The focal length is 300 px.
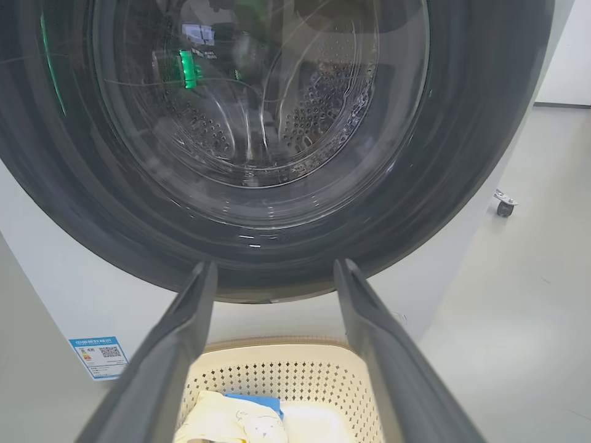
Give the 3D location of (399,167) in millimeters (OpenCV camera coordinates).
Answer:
(113, -58, 341)

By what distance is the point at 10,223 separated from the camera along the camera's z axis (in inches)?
11.58

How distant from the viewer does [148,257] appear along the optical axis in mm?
317

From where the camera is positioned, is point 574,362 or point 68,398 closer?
point 68,398

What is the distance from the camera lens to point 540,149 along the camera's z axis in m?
1.882

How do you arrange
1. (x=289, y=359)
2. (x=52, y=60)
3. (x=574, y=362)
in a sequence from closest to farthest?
(x=52, y=60) → (x=289, y=359) → (x=574, y=362)

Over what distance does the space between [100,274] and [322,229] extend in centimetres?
28.1

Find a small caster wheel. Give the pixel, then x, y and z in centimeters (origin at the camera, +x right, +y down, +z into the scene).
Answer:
(503, 207), at (74.0, -4.9, 112.0)

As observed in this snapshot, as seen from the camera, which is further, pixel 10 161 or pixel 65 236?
pixel 65 236

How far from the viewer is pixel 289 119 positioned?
0.349m

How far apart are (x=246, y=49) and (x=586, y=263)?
3.713 feet

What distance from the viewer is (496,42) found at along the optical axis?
0.889 ft

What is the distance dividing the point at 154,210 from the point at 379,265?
0.882 feet

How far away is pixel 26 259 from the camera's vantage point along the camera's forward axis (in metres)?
0.320

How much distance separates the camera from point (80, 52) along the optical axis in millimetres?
246

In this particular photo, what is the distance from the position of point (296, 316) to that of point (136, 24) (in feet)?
1.343

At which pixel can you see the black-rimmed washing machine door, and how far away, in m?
(61, 184), 0.262 m

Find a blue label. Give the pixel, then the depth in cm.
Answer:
(100,355), 42.4 cm

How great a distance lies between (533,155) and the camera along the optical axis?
1777mm

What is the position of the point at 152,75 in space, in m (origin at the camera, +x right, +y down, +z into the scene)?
(-0.139, -0.143, 0.286)
